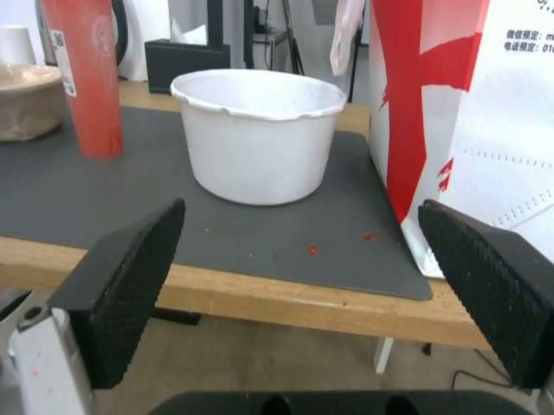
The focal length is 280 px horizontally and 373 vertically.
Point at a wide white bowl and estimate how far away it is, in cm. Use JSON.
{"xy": [260, 135], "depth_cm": 29.0}
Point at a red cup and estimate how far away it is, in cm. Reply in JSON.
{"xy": [83, 74], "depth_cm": 36.5}
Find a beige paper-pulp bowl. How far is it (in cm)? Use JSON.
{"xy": [26, 100], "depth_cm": 40.5}
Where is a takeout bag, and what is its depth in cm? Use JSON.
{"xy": [467, 116], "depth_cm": 20.4}
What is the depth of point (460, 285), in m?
0.101
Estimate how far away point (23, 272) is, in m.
0.243
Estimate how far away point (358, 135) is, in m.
0.586
